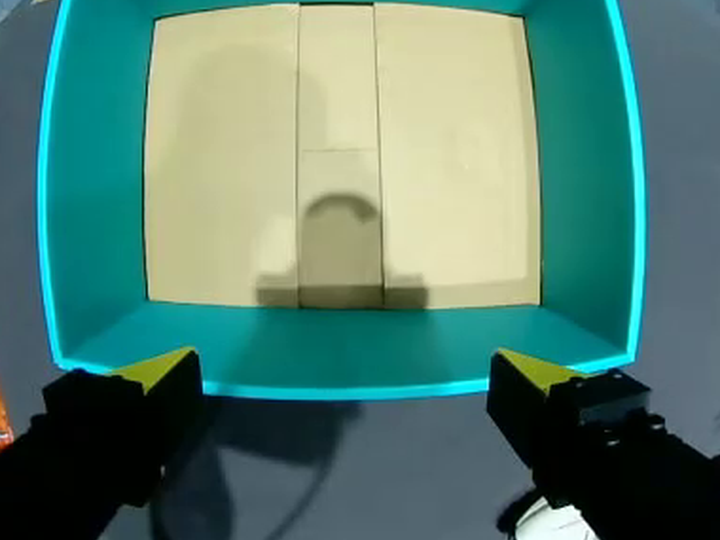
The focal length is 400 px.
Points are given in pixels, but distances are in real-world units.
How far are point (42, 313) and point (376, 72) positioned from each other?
1.398 feet

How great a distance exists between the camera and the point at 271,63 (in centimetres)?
30.3

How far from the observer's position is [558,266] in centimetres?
30.7

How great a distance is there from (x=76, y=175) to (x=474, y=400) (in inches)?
14.95

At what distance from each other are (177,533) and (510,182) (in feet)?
1.794

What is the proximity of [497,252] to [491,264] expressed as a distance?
0.011 meters

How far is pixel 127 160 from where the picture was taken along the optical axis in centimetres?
28.9

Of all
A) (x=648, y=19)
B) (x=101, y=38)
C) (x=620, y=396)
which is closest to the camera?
(x=620, y=396)

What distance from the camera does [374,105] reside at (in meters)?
0.312

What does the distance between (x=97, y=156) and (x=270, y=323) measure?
0.183m

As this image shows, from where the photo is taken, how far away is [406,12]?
0.297m

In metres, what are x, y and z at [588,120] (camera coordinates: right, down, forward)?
(0.163, -0.101, 0.236)

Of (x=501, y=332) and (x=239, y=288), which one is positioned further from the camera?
(x=239, y=288)

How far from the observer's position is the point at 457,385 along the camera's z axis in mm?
207

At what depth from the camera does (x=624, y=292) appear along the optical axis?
214mm

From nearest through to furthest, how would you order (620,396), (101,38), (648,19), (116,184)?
(620,396)
(101,38)
(116,184)
(648,19)

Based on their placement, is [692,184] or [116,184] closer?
[116,184]

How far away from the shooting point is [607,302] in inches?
9.21

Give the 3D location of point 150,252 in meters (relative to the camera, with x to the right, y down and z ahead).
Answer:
(-0.188, -0.010, 0.327)

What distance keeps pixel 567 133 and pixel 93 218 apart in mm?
364

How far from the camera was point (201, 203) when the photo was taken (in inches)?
12.63

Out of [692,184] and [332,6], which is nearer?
[332,6]

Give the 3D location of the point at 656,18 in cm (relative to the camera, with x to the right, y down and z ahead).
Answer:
(35.2, -27.8, 30.1)
